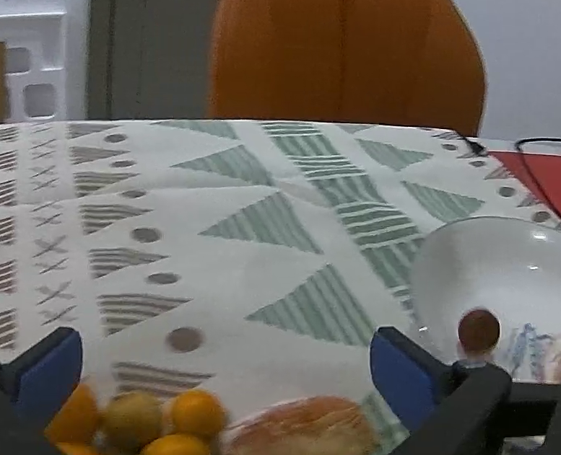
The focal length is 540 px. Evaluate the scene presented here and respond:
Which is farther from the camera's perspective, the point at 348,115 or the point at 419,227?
the point at 348,115

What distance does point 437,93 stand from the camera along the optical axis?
840 millimetres

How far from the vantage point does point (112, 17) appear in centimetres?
150.8

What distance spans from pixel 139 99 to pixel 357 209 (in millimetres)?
1436

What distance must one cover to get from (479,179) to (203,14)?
1337mm

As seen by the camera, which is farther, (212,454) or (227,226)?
(227,226)

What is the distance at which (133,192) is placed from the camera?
1.243ft

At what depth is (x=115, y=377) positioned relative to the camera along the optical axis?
24.6 cm

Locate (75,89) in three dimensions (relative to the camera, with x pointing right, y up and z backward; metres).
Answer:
(-0.649, 0.442, -1.587)

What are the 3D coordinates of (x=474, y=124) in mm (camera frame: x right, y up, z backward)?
(329, 170, -855)

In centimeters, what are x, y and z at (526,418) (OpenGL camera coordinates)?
(4.7, -3.6, -9.0)

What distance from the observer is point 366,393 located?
0.270m

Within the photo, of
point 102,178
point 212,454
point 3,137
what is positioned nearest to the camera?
point 212,454

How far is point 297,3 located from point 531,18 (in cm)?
66.6

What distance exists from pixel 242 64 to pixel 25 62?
1.133 metres

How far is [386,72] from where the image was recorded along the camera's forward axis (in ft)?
2.728

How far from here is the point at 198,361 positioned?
0.267 metres

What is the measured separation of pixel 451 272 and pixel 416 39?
59.8cm

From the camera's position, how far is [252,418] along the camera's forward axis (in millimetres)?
229

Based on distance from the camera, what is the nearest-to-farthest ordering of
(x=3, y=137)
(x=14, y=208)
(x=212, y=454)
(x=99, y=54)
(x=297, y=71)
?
(x=212, y=454)
(x=14, y=208)
(x=3, y=137)
(x=297, y=71)
(x=99, y=54)

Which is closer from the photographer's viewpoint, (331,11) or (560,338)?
(560,338)

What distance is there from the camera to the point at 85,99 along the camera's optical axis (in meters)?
1.620

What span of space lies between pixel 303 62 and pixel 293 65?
0.023m
